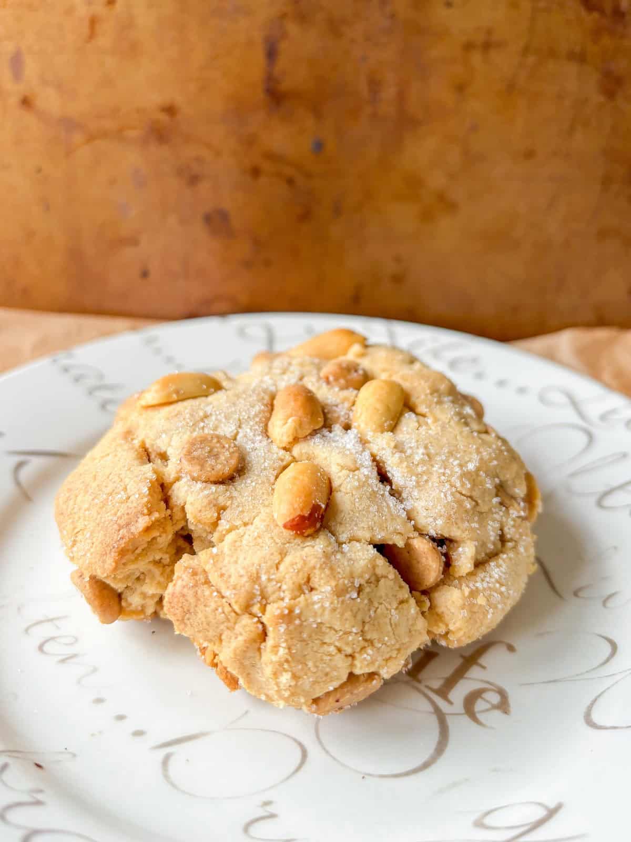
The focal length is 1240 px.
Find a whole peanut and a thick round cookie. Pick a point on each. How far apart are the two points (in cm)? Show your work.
Whole peanut: at (179, 388), depth ≈ 24.7 cm
Thick round cookie: at (305, 519), depth ≈ 21.7 cm
Offset across the image ≈ 3.5 cm
Depth offset = 24.7 - 21.7 = 3.0 cm
Total distance = √(offset across the image² + depth offset²) = √(3.5² + 3.0²) = 4.6 cm
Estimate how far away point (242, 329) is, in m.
0.336
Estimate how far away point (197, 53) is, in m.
0.319
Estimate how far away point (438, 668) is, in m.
0.236
